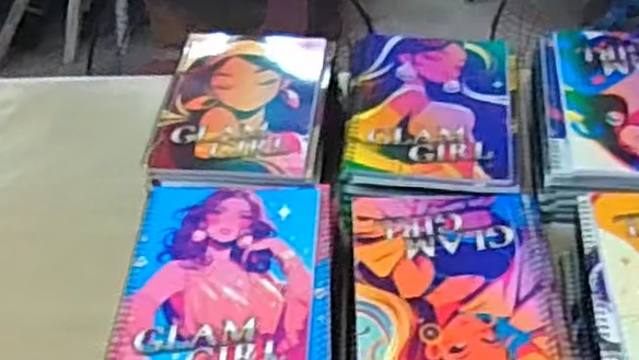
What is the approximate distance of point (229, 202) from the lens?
699 mm

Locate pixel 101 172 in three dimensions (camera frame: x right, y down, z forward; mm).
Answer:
(-239, -8, 870)

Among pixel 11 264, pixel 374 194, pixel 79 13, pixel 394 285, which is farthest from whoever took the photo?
pixel 79 13

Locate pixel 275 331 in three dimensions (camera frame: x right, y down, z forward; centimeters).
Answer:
(-3.4, 11.4, 60.5)

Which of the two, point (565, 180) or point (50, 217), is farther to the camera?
point (50, 217)

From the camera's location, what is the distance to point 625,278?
24.44 inches

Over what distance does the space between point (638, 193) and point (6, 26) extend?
233.6 centimetres

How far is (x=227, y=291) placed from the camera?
634mm

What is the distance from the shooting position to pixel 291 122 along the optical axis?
77.3 cm

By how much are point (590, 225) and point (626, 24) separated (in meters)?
0.649

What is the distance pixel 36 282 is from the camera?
78.9 cm

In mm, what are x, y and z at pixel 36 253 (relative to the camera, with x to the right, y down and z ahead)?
(-287, 74, 809)

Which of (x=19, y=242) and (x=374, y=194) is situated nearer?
(x=374, y=194)

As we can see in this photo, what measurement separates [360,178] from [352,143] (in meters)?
0.037

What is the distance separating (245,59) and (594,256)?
400 millimetres

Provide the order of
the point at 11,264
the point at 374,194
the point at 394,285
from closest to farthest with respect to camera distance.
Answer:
the point at 394,285
the point at 374,194
the point at 11,264

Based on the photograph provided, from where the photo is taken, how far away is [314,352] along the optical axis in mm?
592

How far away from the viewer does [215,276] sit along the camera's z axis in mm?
645

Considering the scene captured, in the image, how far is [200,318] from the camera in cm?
61.7

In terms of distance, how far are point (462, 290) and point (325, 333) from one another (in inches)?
4.51

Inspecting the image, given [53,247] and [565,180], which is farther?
[53,247]

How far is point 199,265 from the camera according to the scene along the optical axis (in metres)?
0.652

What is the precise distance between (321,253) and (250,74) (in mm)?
244
